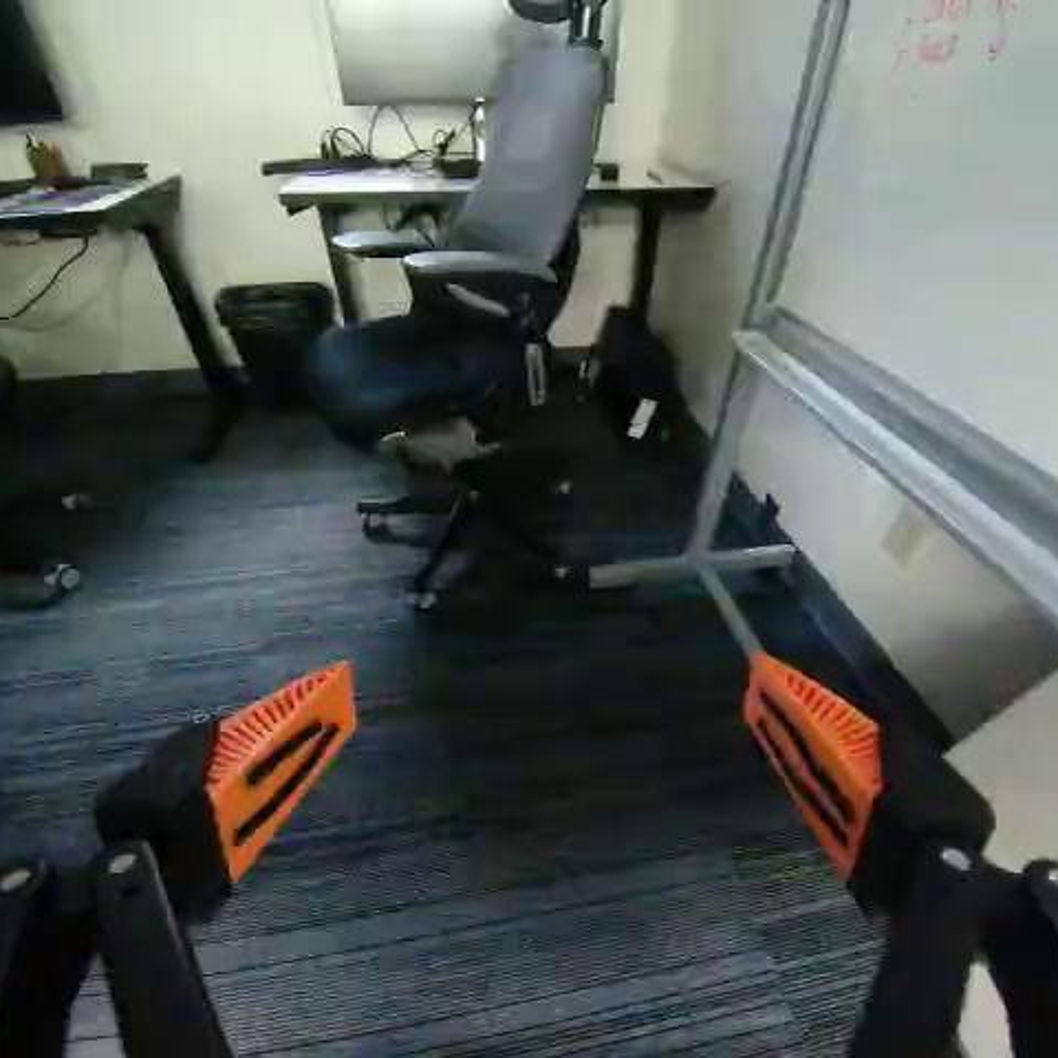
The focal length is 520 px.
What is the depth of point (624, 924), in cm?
81.1
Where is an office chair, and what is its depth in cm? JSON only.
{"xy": [444, 331], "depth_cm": 118.8}
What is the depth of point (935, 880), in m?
0.099
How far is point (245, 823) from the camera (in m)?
0.128
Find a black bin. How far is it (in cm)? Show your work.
Location: (274, 331)
Edge pixels: (274, 283), (274, 408)
Apparent size = 408 - 283 = 125 px
Physical size ≈ 44.4 cm
Depth = focal length * physical size / apparent size = 520 * 44.4 / 125 = 184.7 cm
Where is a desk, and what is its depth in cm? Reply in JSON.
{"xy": [642, 192], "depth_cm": 151.2}
